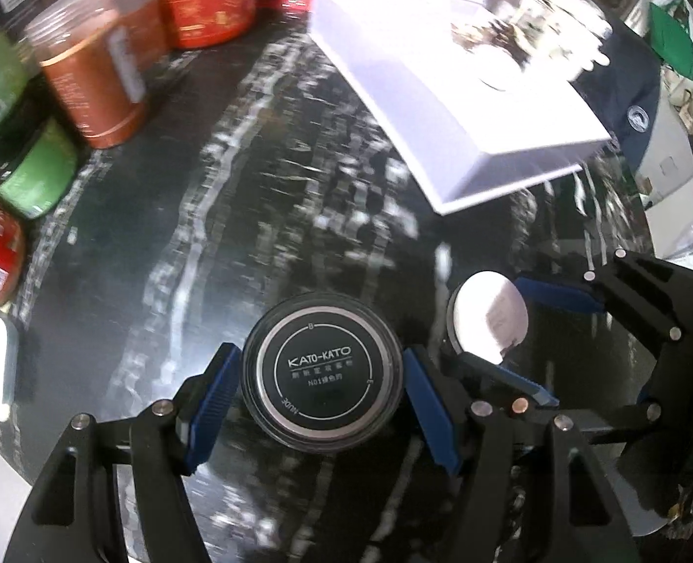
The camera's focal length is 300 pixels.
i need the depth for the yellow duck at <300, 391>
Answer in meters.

yellow duck not visible

Give me the range from the camera to the dark marbled table at <195, 247>. Answer in meters.

0.142

How far does the round black compact at <321, 372> sit from the spot at pixel <335, 340> in meters?

0.014

